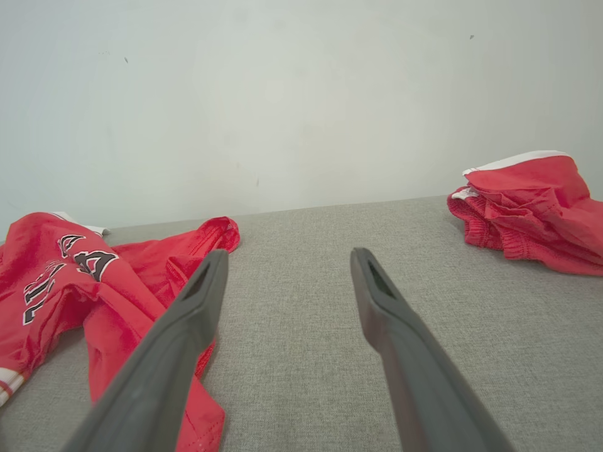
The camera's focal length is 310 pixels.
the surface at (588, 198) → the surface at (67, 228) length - 24.2 in
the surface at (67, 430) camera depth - 7.7 in
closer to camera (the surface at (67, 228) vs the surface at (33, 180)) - the surface at (67, 228)
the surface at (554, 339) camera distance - 8.3 in
